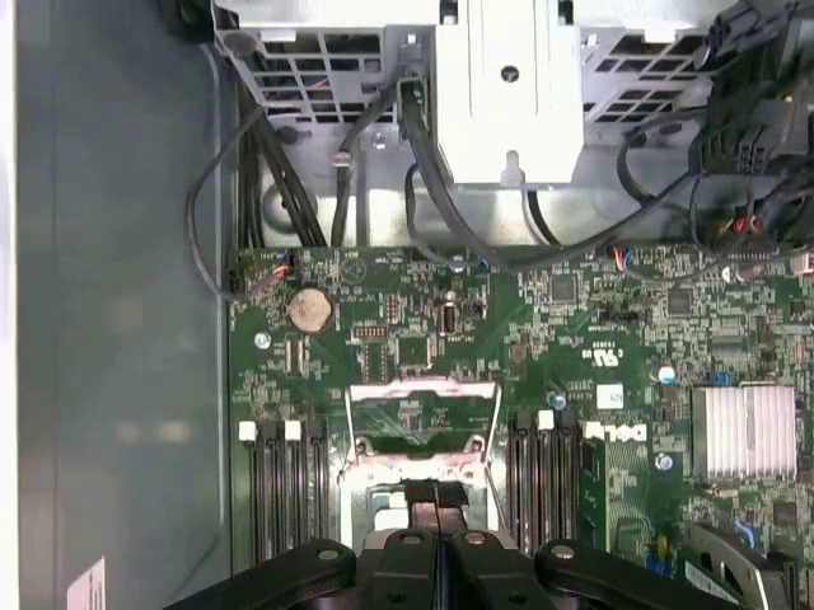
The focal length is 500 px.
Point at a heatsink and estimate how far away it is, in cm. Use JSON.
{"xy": [744, 439], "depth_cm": 24.1}
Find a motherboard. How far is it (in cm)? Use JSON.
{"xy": [608, 409], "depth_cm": 24.9}
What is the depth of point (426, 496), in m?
0.149
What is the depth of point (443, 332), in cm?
24.4
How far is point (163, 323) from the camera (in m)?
0.183
